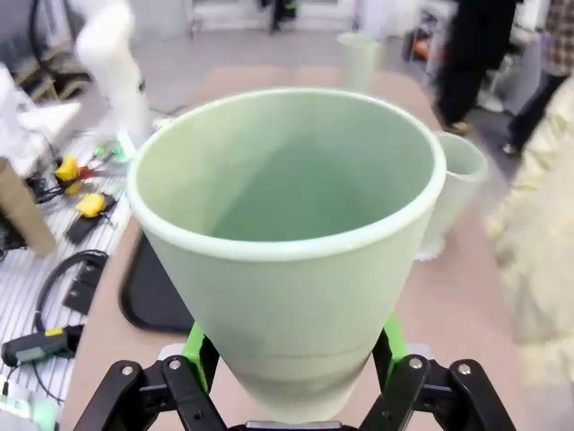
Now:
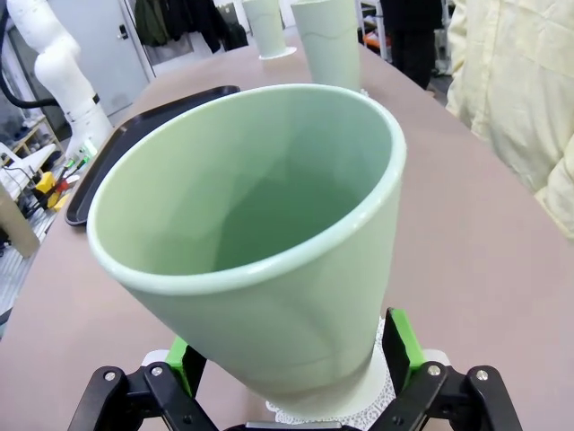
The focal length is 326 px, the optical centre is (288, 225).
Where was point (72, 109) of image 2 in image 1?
[112, 96]
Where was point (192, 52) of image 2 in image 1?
[236, 3]
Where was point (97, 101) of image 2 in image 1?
[142, 90]
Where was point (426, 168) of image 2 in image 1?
hidden
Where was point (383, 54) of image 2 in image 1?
[429, 68]
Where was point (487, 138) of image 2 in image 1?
[521, 290]
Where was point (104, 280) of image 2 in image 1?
hidden
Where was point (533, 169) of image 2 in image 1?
[543, 334]
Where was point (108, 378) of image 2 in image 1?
on the gripper
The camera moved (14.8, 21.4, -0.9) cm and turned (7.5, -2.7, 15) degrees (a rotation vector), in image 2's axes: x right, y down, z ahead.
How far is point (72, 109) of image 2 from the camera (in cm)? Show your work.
Match in image 1: (112, 96)
Lens distortion: too large to triangulate
Depth: about 72.5 cm
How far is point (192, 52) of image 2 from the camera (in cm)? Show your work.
Match in image 1: (236, 3)
Lens distortion: too large to triangulate
Depth: about 364.1 cm
